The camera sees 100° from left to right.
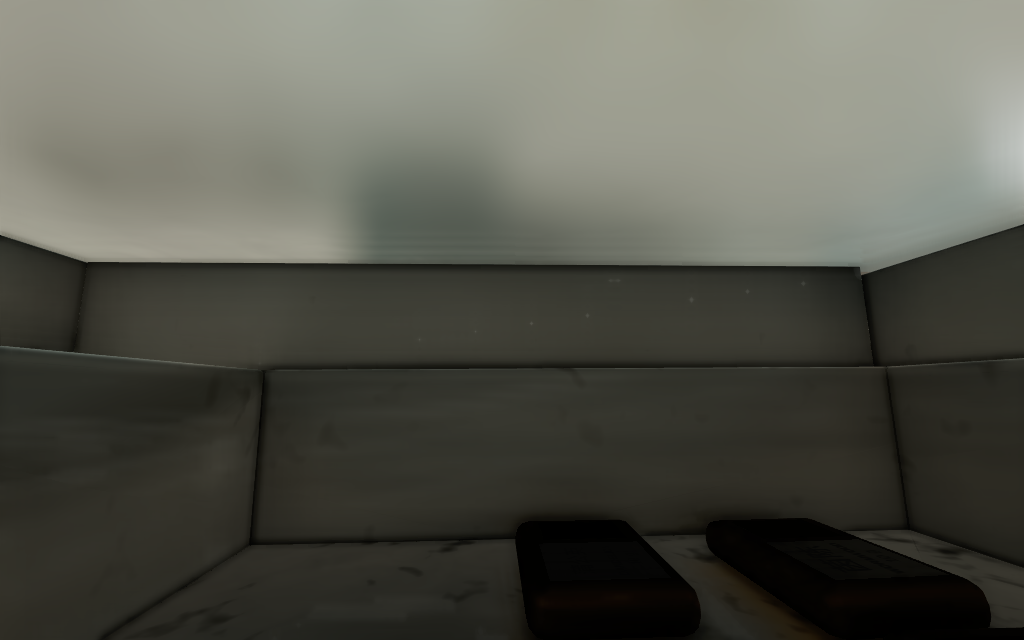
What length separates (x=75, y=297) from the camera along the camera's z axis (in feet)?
1.028

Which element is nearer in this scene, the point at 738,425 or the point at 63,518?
the point at 63,518

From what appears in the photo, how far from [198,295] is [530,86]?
30.4cm

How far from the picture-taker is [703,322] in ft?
1.102

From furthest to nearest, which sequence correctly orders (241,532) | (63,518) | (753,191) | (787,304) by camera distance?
(787,304) → (241,532) → (753,191) → (63,518)

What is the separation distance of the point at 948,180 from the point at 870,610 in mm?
194

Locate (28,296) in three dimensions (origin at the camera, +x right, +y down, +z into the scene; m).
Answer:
(-0.312, -0.015, 0.281)

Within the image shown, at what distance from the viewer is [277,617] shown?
189 mm

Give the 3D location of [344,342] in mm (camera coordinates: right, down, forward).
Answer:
(-123, 17, 321)

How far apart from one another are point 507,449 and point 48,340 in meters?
0.319

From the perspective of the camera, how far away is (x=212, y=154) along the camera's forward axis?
17.9 cm

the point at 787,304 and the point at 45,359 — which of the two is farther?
the point at 787,304

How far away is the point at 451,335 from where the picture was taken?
1.068 feet

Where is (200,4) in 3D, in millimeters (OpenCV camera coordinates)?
(-78, -79, 110)

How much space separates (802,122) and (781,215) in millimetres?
98

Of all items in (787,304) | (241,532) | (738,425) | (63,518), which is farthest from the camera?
(787,304)

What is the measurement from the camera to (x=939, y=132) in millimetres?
167

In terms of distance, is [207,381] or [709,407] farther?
[709,407]

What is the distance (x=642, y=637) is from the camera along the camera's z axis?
0.170m

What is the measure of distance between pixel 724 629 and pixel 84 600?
25.1 cm

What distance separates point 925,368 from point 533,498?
0.902ft

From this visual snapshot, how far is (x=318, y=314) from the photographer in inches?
12.73

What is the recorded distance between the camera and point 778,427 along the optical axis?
0.309 m
